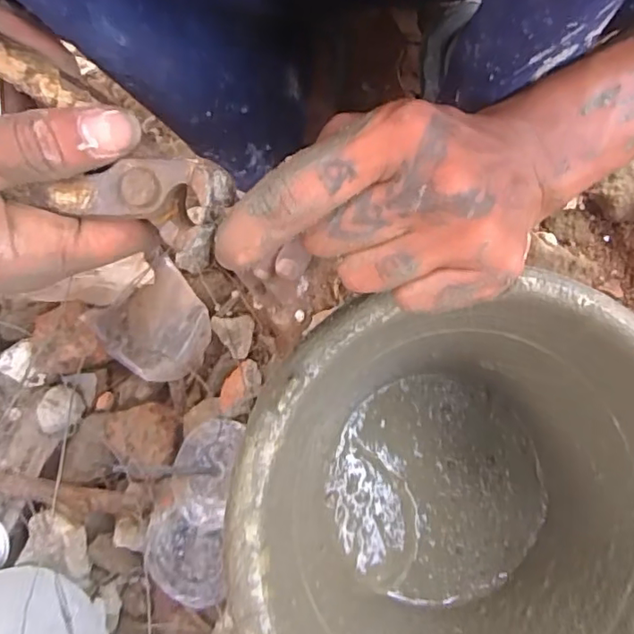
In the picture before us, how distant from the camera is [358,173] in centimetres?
18.3

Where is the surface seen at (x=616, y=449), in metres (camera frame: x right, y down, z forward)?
(0.215, 0.094, 0.376)

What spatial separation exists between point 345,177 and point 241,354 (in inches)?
15.34

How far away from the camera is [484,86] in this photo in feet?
0.80

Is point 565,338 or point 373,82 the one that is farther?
point 373,82

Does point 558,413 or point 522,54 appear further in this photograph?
point 558,413

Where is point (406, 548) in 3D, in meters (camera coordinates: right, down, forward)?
(0.077, 0.191, 0.464)

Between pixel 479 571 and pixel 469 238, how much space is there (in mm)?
374

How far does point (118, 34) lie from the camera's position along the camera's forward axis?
217 mm

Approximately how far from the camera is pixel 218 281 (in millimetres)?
573

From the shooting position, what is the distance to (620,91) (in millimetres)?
223

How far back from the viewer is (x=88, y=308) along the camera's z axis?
0.57 m

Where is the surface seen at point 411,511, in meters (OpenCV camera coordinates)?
(0.083, 0.164, 0.472)

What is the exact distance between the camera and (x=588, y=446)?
0.40 meters

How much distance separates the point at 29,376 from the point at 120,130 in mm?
468

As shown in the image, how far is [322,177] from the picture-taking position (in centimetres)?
18.2

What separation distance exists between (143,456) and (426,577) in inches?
10.81

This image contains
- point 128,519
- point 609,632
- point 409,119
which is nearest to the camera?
point 409,119

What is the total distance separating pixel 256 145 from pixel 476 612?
386 millimetres

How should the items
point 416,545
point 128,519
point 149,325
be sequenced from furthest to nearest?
point 149,325 → point 128,519 → point 416,545

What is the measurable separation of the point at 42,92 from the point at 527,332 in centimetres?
29.4

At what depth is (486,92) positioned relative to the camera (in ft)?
0.81

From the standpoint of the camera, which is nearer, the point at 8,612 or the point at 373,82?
the point at 8,612
